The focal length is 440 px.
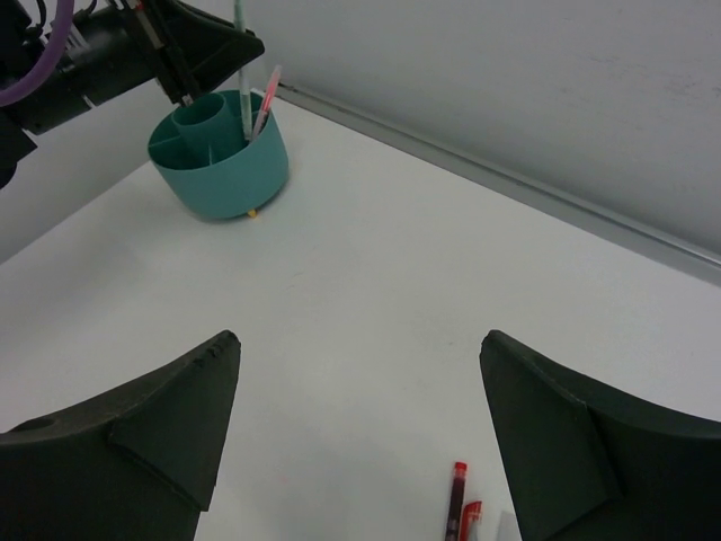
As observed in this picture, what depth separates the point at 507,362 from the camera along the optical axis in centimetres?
12.2

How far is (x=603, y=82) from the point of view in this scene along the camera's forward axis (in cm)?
41.4

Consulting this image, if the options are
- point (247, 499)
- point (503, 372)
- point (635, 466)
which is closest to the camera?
point (635, 466)

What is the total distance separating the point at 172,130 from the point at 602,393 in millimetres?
545

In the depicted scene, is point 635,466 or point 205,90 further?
point 205,90

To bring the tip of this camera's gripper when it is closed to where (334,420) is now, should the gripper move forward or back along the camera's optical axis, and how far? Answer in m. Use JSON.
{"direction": "forward", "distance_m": 0.228}

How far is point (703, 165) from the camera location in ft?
1.309

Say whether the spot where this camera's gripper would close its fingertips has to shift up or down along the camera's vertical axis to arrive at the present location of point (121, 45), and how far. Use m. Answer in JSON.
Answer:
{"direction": "up", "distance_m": 0.196}

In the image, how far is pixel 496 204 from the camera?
0.489 metres

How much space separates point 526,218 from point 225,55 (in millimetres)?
333

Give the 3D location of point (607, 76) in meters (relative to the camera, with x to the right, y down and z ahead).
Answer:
(0.225, -0.184, 0.408)

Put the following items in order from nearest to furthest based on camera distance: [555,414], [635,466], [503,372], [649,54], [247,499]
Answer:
1. [635,466]
2. [555,414]
3. [503,372]
4. [247,499]
5. [649,54]

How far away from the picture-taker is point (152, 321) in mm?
473

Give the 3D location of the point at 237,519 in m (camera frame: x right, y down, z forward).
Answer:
(-0.101, 0.192, 0.343)

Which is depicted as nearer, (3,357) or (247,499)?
(247,499)

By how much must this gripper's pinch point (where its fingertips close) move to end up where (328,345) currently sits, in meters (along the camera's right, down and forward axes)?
(-0.034, 0.045, 0.272)

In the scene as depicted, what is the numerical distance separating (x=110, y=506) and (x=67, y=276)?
1.860 ft

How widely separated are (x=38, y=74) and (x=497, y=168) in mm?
459

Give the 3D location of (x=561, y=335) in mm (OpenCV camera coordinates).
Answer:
(171, 54, 387)

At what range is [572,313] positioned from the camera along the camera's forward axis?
1.302 ft

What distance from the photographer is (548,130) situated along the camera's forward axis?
1.604 ft

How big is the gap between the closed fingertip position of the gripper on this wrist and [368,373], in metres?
0.257

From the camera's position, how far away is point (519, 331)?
0.395m

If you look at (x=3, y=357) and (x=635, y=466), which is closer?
(x=635, y=466)

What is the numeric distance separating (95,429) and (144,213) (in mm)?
578

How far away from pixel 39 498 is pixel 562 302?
414 millimetres

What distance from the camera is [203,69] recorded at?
377 millimetres
